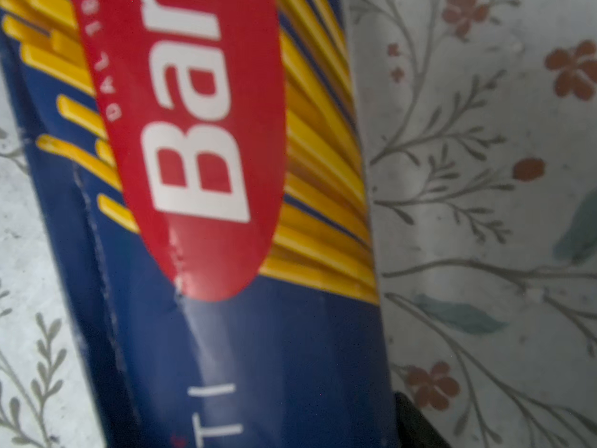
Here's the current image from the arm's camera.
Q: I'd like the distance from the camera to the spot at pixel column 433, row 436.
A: About 7.7 centimeters
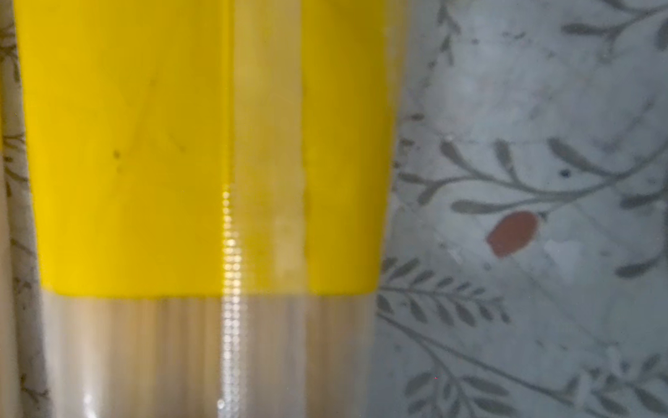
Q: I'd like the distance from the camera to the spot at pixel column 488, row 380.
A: About 10.4 centimeters
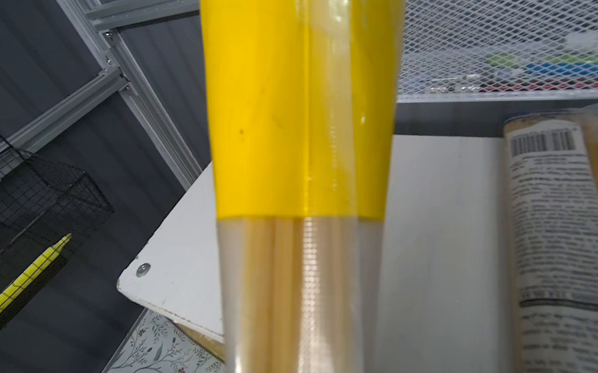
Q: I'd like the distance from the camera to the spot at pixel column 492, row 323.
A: About 15.3 centimeters
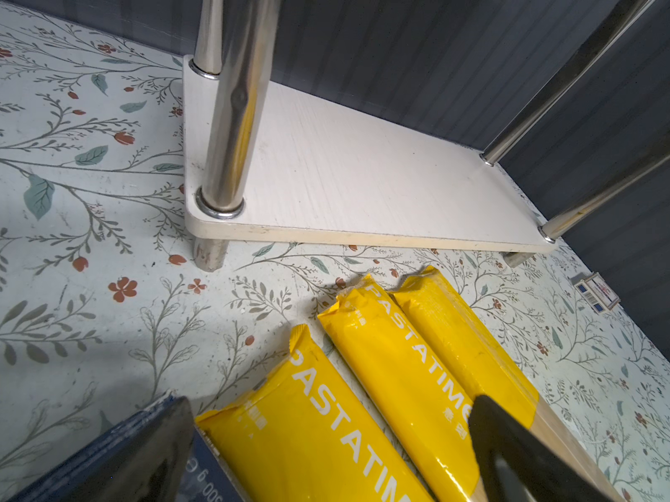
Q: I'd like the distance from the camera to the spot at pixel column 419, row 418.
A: About 20.1 centimeters
